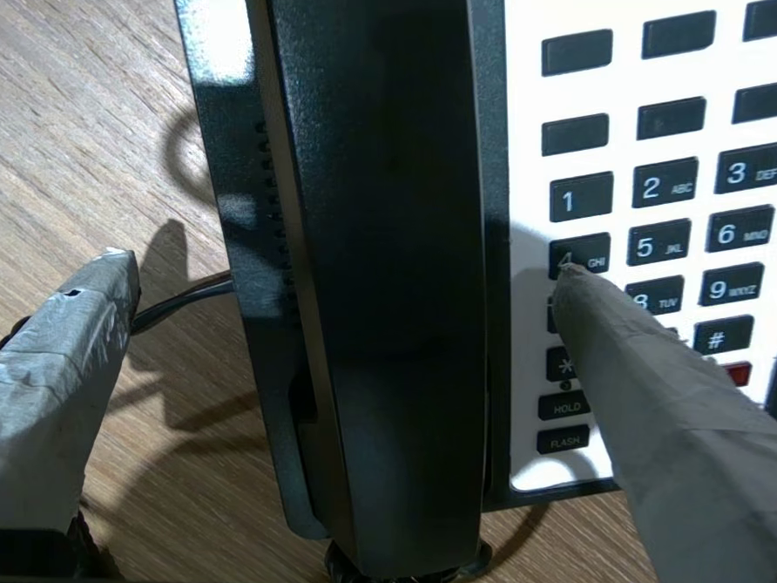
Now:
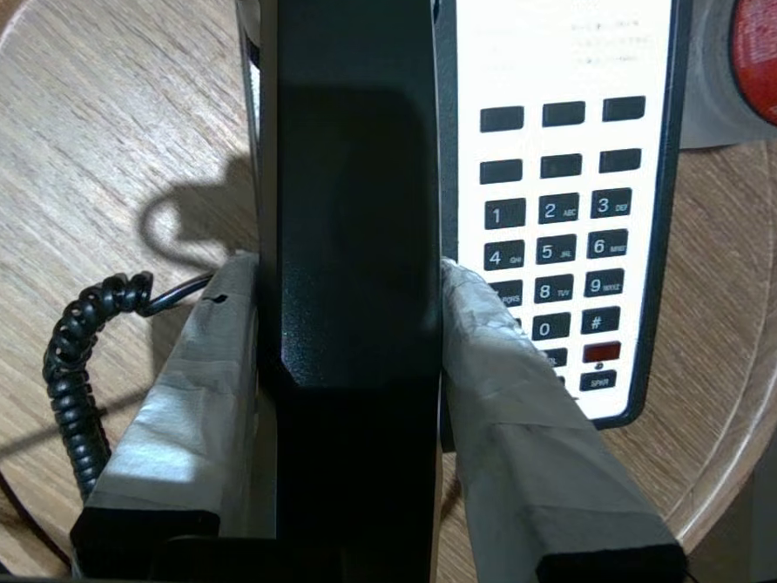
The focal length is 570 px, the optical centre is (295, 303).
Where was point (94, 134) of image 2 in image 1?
[0, 104]
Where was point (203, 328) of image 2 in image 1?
on the gripper
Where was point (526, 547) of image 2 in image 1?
on the gripper
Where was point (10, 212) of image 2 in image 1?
out of view
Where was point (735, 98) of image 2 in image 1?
out of view
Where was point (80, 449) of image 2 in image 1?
hidden
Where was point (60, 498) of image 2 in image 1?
hidden
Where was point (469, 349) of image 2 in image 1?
on the gripper
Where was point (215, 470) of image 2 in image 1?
on the gripper
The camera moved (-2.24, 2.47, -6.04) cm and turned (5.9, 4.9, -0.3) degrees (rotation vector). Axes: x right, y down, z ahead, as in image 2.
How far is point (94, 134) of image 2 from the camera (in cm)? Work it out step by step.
In image 1: (0, 104)
Lens distortion: small
With the camera's turn undone = (0, 104) rotated by (-5.9, -4.9, 0.3) degrees = (-53, 158)
Disparity in x = -53 − 94 = -147 px
Pixels from centre = -53 − 295 = -348 px
Depth = (focal length × move right − pixels from centre × move ahead) / disparity = (570 × (-2.24) − (-348) × (-6.04)) / (-147) = (-1276.8 − 2101.92) / (-147) = -3378.72 / (-147) = 23.0 cm
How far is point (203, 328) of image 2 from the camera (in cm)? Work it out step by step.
In image 1: it moves with the camera, so can't triangulate
Depth ≈ 9.1 cm
